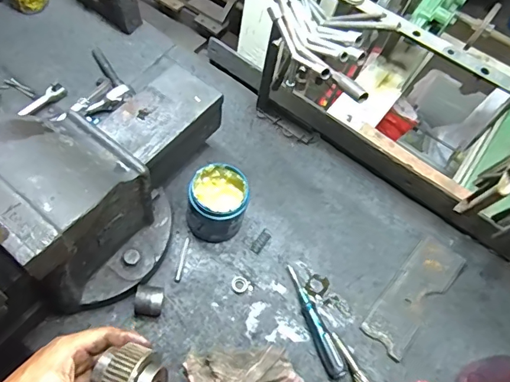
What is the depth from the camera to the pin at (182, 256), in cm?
70.4
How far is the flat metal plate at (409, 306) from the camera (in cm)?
70.2
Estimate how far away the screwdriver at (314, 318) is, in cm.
66.7
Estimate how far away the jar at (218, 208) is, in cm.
71.6
